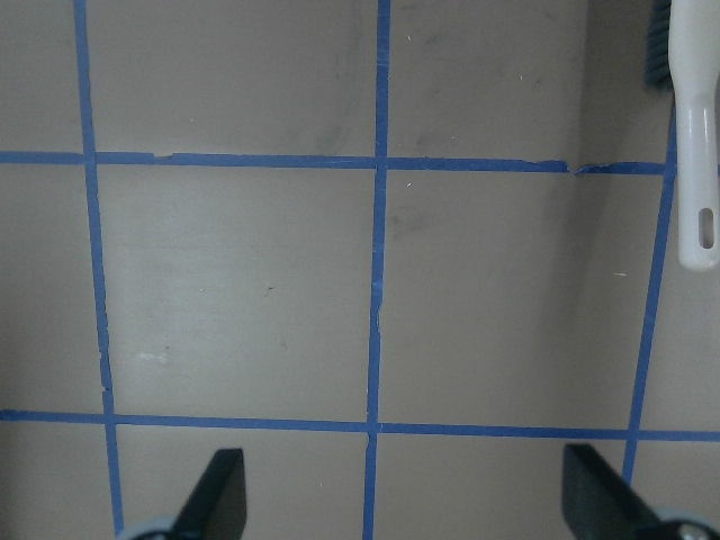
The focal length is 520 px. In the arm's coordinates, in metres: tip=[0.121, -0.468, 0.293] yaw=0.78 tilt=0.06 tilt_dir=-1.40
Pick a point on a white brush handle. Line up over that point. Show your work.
White brush handle: pixel (693, 59)
Where the gripper would land: (388, 288)
Offset right in the image ≈ 0.211 m
Offset up in the image ≈ 0.172 m
Image right, in the arm's axes = (cos(yaw), sin(yaw)) = (cos(0.78), sin(0.78)) = (0.711, 0.703)
Image up, in the arm's axes = (-sin(yaw), cos(yaw)) = (-0.703, 0.711)
Move = offset right · image right + offset up · image up = 0.211 · (0.711, 0.703) + 0.172 · (-0.703, 0.711) = (0.029, 0.271) m
Goal = tip + move = (0.121, -0.468) + (0.029, 0.271) = (0.150, -0.197) m
Distance to move = √(0.029² + 0.271²) = 0.273 m
Already lined up (within 0.02 m)? 0.273 ≥ 0.02, so no
